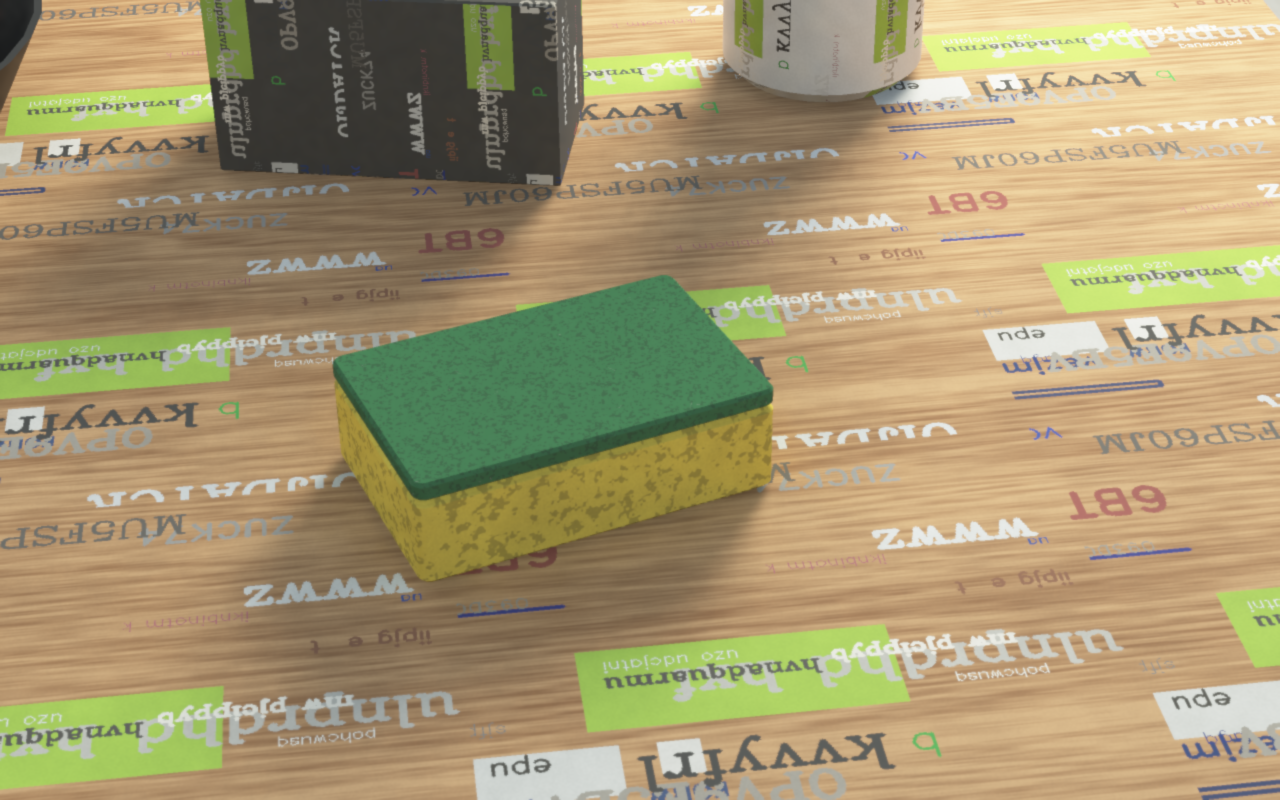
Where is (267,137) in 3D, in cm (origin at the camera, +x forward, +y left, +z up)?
(86.6, 13.6, 9.6)

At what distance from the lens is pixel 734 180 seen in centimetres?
86.7

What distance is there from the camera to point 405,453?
0.665 m

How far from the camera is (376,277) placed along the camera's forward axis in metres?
0.813

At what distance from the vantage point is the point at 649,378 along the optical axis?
0.695 m

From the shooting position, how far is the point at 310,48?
84.4 cm

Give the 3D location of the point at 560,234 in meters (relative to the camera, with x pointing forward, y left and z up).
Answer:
(0.836, 0.028, 0.058)

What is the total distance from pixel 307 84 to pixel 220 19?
0.038m

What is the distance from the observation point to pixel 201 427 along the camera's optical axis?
73.9cm

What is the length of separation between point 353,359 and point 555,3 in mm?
183

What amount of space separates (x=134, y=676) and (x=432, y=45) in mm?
287

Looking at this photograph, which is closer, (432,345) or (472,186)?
(432,345)

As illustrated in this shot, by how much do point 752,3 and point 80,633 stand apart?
38.2 cm

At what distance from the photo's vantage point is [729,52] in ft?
3.045

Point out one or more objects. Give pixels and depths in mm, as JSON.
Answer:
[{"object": "sponge", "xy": [551, 424], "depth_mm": 676}]

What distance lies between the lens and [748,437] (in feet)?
2.282

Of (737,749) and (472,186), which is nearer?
(737,749)

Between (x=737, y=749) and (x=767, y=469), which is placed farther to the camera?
(x=767, y=469)
